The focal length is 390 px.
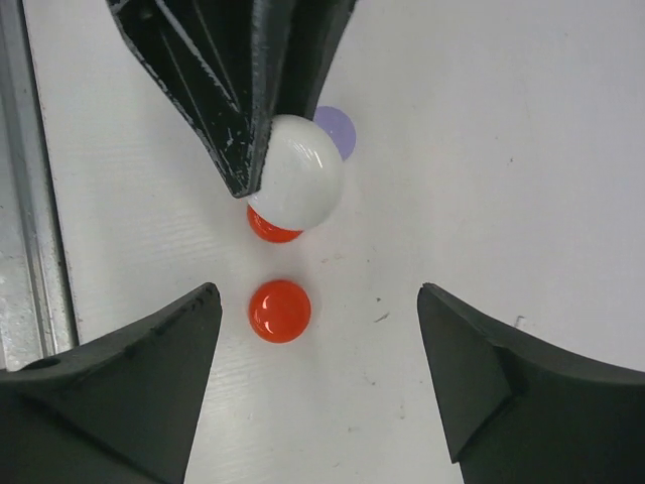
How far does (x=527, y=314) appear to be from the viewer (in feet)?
1.307

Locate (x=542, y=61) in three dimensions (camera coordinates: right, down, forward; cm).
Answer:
(24.2, -20.3, 42.9)

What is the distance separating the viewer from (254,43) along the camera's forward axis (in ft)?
0.402

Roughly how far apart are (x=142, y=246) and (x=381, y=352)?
0.703ft

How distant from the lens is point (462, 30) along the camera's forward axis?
39.7cm

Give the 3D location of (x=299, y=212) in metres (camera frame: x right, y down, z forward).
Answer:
(-0.010, -0.013, 0.163)

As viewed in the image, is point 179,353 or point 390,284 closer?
point 179,353

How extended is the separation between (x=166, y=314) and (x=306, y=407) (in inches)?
9.55

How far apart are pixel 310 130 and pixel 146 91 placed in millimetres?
208

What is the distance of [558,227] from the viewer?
0.420 m

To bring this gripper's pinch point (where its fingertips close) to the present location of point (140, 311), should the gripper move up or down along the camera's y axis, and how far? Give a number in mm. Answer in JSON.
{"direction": "down", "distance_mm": 31}

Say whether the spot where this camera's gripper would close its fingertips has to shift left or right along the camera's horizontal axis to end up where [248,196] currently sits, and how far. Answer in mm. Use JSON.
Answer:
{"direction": "left", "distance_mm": 31}

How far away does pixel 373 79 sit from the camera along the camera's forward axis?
360 millimetres

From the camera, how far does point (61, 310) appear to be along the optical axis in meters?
0.271

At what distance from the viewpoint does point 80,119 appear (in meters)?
0.281

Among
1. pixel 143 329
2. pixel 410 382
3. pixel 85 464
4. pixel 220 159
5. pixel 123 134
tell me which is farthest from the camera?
pixel 410 382

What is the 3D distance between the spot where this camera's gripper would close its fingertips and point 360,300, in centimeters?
19.7

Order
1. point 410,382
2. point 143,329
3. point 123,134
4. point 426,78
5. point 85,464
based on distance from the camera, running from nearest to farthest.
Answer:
point 85,464 < point 143,329 < point 123,134 < point 410,382 < point 426,78

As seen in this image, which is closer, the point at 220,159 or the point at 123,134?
the point at 220,159

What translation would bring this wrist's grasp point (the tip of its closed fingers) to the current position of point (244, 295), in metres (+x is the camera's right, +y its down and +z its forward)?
(-0.062, 0.023, 0.161)

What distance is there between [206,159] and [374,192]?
5.76 inches

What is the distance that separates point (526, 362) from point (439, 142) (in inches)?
13.17

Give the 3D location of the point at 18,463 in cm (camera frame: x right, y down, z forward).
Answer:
(-4.3, 3.1, 5.5)

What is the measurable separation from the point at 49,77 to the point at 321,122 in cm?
20.0

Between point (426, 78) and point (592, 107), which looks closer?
point (426, 78)

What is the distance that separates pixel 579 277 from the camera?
425mm

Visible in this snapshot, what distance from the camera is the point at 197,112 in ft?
0.501
